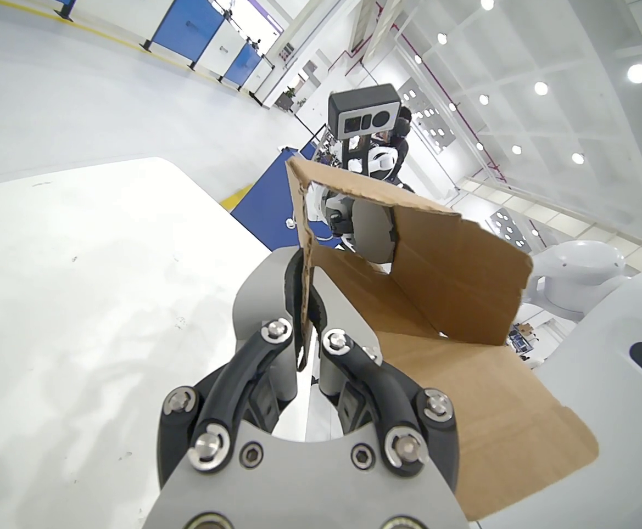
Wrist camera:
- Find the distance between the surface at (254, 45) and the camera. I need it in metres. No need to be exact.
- 5.0 meters
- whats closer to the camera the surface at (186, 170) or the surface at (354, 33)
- The surface at (186, 170)
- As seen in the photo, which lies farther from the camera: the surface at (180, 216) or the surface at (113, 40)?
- The surface at (113, 40)
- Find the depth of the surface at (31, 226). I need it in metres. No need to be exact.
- 0.3 meters
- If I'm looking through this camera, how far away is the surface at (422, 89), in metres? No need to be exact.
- 6.9 meters
